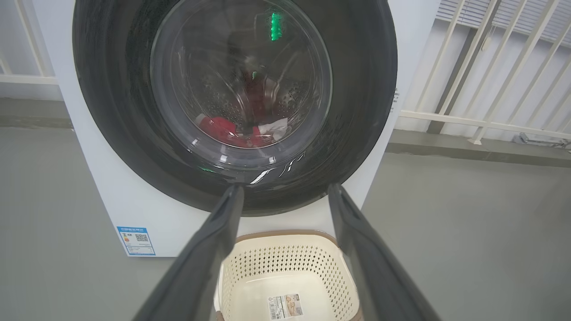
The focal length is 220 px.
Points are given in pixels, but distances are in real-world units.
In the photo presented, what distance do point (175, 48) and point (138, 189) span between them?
29.2 cm

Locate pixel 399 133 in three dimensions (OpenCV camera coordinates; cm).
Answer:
(72.5, -13.8, 135.6)

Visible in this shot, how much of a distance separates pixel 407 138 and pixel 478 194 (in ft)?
1.550

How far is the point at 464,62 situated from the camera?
3.591ft

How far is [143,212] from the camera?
47.7 centimetres

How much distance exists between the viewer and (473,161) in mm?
1222

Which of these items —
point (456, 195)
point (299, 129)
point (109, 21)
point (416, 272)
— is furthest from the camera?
point (456, 195)

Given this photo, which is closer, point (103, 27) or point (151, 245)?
point (103, 27)

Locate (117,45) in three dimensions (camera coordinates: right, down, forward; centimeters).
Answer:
(-22.2, -14.7, 28.0)

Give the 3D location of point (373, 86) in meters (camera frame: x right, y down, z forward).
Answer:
(0.135, -0.105, 0.328)

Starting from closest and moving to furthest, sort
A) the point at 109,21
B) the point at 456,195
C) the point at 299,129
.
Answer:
the point at 109,21, the point at 299,129, the point at 456,195

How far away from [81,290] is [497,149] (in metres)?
1.941

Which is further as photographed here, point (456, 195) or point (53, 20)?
point (456, 195)

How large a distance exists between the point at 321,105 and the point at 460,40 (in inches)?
48.70

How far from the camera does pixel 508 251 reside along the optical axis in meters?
0.700

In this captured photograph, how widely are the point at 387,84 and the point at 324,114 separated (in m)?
0.105

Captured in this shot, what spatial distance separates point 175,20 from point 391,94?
1.095 feet

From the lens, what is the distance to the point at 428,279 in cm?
60.0

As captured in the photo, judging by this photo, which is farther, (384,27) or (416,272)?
(416,272)

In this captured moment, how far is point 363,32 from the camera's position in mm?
289

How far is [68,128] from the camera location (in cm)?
102.7

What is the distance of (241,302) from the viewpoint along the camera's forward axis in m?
0.510

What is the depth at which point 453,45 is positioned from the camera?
1.112 m
